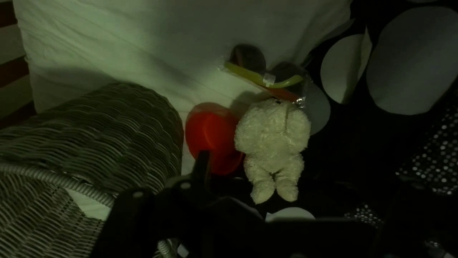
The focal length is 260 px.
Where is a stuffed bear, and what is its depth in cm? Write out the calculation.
Location: (274, 143)
Endpoints: (259, 203), (279, 100)
Apparent size = sqrt((279 - 259)^2 + (203 - 100)^2) = 105 px
Actual size ≈ 17.7 cm
Depth = focal length * actual size / apparent size = 260 * 17.7 / 105 = 43.8 cm
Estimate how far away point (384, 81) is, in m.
0.33
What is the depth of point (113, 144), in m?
0.28
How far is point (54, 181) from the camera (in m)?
0.22
